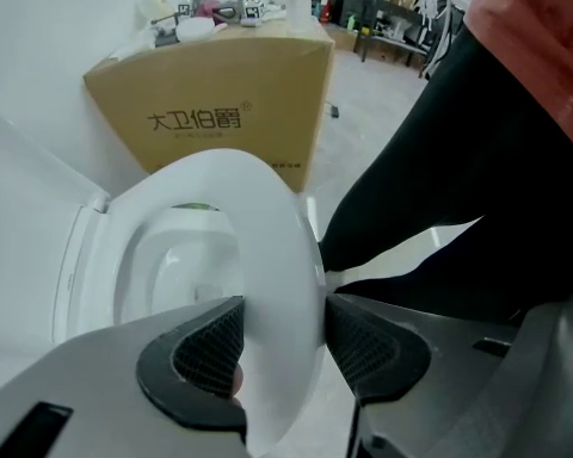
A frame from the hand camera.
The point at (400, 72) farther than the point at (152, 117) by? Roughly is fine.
102 centimetres.
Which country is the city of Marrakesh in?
Marrakesh is in Morocco.
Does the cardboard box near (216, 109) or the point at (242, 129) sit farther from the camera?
The point at (242, 129).
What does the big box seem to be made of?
The big box seems to be made of cardboard.
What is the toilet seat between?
The gripper's two jaws.
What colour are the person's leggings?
The person's leggings are black.
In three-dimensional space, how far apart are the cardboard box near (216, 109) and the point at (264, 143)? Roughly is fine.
19 centimetres.
